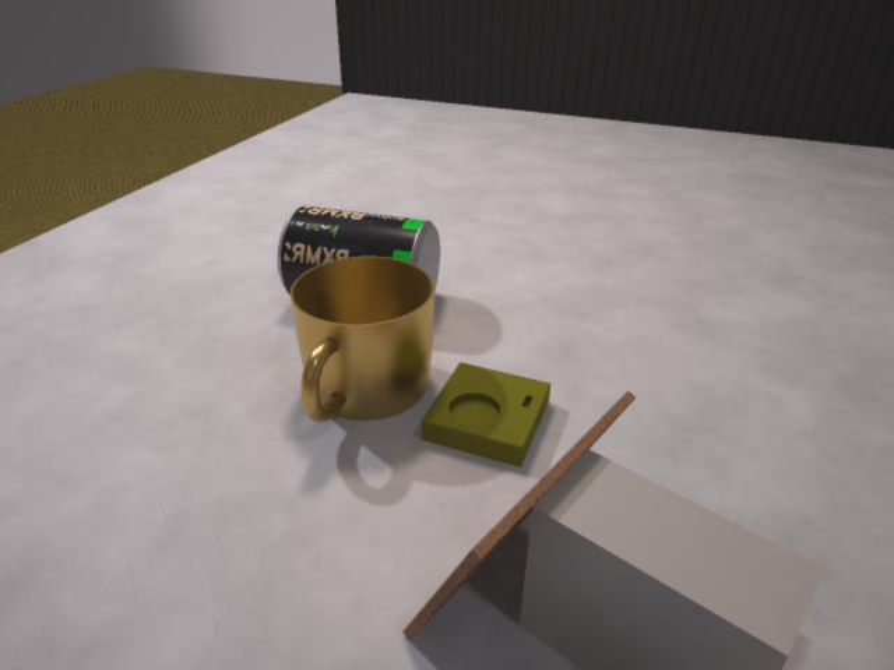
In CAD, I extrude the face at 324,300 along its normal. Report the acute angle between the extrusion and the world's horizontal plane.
~2 deg.
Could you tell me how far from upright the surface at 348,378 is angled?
~3 deg.
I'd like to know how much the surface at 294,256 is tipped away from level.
~67 deg.
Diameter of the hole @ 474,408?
~0.031 meters.
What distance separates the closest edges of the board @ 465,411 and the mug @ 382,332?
~0.014 meters.
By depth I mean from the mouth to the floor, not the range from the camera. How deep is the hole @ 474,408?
~0.006 meters.
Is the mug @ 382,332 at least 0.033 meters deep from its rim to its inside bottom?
Yes.
